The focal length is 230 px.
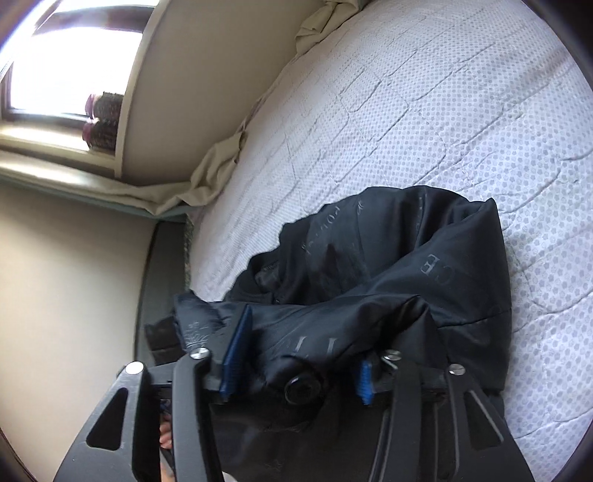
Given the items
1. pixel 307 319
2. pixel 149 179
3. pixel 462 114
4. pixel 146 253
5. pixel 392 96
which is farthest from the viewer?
pixel 146 253

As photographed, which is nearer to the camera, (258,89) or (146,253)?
(258,89)

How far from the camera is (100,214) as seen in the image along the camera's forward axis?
3.046 ft

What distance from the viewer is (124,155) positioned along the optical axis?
2.460 feet

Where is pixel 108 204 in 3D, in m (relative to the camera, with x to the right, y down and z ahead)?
(-0.887, -0.238, 0.809)

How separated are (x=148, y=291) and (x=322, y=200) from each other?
40.02 inches

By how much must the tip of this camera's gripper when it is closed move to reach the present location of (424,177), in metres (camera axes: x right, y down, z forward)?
(0.111, -0.102, 0.036)

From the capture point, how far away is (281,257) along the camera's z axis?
0.315 meters

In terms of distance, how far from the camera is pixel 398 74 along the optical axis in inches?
7.45

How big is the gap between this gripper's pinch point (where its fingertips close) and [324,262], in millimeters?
84

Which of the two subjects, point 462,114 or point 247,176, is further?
point 247,176

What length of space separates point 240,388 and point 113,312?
1120 millimetres

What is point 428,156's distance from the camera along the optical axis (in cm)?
16.1

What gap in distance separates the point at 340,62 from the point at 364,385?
18.88 inches

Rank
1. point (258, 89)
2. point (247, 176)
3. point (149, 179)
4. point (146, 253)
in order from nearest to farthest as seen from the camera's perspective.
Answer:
point (247, 176)
point (258, 89)
point (149, 179)
point (146, 253)

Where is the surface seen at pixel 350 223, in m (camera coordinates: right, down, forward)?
(0.047, -0.025, 0.182)

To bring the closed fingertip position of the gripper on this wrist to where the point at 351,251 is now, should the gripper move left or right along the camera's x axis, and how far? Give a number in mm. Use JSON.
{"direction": "right", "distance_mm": 44}

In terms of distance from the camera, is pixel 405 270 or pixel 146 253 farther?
pixel 146 253

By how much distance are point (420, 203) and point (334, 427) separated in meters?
0.147

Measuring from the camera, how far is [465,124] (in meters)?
0.126

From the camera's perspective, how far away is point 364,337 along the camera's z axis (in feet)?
0.260

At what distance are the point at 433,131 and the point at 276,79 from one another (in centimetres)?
70.3

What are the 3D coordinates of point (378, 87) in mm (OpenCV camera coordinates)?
(107, -211, 219)

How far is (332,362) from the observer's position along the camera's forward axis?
77 millimetres

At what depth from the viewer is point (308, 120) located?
1.209ft

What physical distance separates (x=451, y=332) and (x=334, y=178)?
0.241 metres

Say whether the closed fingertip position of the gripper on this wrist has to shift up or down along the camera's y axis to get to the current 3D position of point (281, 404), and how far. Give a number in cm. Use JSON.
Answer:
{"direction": "down", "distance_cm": 2.5}
